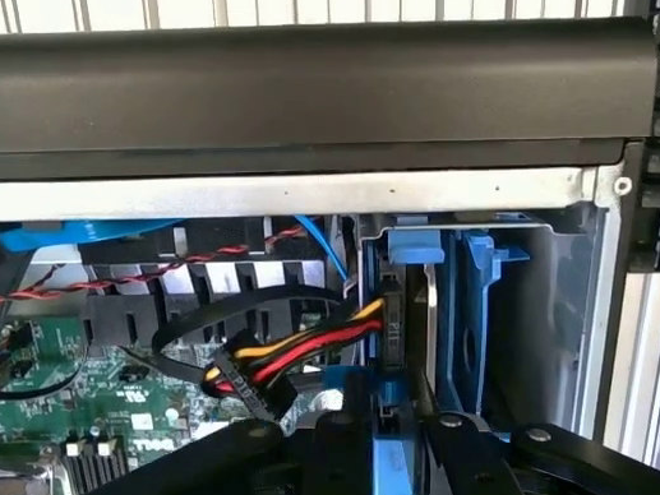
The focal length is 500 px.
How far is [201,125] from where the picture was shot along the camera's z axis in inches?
5.12

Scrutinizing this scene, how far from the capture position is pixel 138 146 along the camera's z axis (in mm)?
132

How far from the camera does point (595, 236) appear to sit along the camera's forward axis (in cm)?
14.2

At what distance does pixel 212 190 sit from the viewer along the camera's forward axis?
0.447ft

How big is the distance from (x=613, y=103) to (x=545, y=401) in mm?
114

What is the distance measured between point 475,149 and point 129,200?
0.09m

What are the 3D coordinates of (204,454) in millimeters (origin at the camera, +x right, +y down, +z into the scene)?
(-23, 38, 92)

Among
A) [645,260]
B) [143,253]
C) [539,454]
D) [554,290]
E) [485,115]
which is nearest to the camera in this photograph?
[539,454]

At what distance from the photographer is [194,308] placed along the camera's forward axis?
230 millimetres

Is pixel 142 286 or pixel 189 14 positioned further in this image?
pixel 189 14

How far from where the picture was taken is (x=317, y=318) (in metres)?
0.23

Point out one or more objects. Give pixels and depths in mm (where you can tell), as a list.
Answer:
- disk [396, 470]
- blue bay rails [466, 314]: 201 mm

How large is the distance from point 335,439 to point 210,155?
3.09 inches

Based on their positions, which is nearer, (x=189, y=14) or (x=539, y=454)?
(x=539, y=454)

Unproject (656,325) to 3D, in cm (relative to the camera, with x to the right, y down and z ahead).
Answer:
(22.1, 5.3, 33.0)

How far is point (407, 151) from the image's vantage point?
131 mm

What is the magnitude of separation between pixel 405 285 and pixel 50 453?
311 millimetres

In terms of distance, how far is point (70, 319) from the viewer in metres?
0.32
